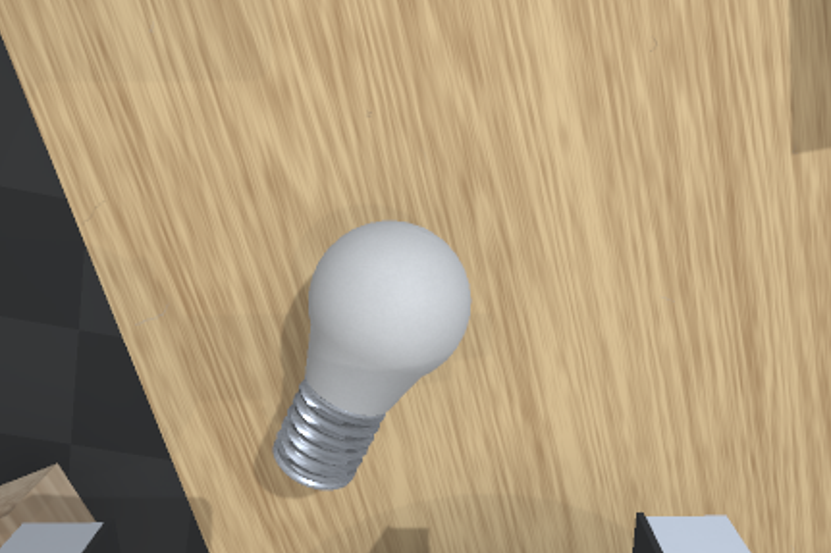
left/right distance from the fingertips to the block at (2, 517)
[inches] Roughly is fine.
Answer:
It comes to 4 in left.
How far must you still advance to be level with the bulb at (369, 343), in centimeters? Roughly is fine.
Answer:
5 cm more.
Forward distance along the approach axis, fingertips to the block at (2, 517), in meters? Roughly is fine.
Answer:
0.06 m from the fingertips.
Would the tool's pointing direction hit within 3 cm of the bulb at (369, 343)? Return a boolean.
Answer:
True
